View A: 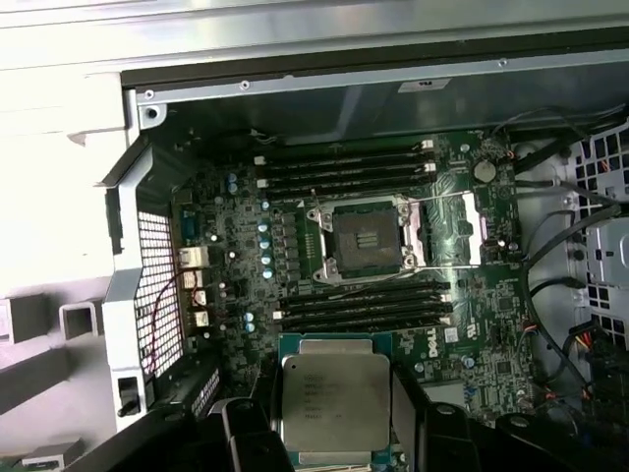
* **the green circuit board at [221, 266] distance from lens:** 349 mm
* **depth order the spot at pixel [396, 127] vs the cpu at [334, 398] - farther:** the spot at pixel [396, 127]
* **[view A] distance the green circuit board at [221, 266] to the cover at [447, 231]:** 207 mm
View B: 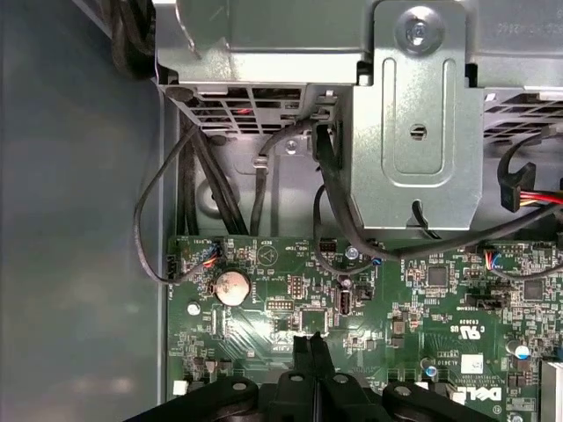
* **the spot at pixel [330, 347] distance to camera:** 209 mm
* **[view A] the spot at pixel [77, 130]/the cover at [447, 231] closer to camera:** the spot at pixel [77, 130]
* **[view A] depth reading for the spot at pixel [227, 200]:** 350 mm
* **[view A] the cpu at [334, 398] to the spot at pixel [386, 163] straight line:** 248 mm
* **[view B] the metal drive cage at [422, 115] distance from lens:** 125 mm
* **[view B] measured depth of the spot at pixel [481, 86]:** 128 mm
